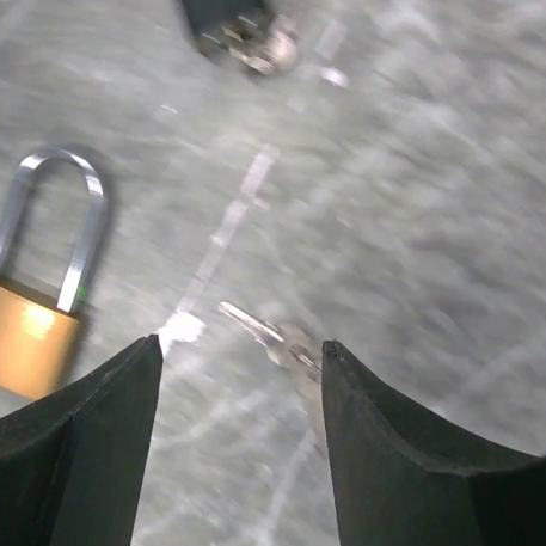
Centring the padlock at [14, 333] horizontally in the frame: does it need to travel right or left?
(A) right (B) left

(A) right

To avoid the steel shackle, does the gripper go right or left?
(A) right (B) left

(A) right

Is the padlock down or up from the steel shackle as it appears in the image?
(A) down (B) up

(A) down

